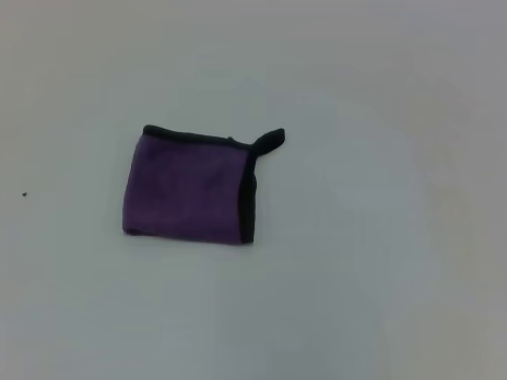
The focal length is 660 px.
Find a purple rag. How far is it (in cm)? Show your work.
Pixel: (190, 186)
Opposite edges: (130, 174), (256, 186)
Size in pixels = sqrt((256 - 130)^2 + (186 - 174)^2) = 127 px
Actual size: about 11.3 cm
Depth = focal length * actual size / size in pixels = 660 * 11.3 / 127 = 58.7 cm
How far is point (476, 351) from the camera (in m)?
0.518
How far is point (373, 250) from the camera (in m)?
0.567
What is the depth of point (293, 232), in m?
0.577
